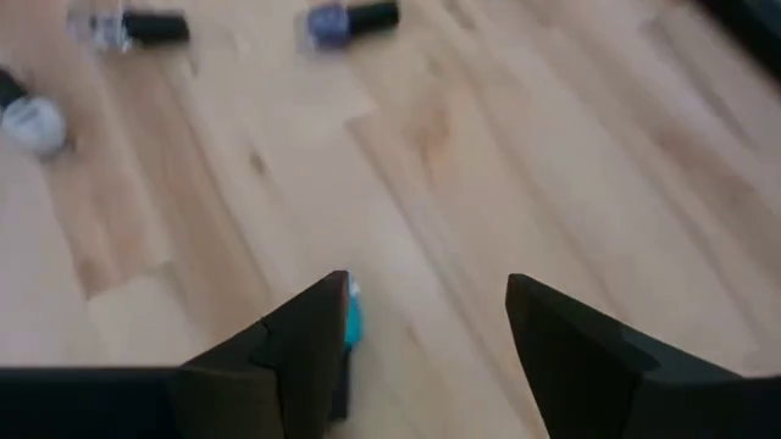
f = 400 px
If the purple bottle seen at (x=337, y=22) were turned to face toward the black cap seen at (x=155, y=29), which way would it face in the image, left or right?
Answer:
left
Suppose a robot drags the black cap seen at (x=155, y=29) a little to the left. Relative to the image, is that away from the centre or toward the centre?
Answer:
away from the centre
